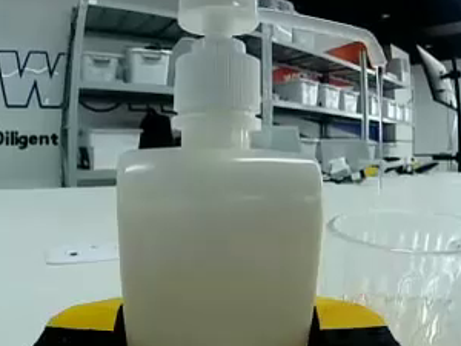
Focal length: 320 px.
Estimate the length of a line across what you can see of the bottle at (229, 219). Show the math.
True size ≈ 5.5 cm
Edges: (119, 219), (321, 219)
Size in the image = 321 - 119 = 202 px
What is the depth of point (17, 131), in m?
2.146
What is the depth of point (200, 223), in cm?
7.9
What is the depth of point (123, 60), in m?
2.096
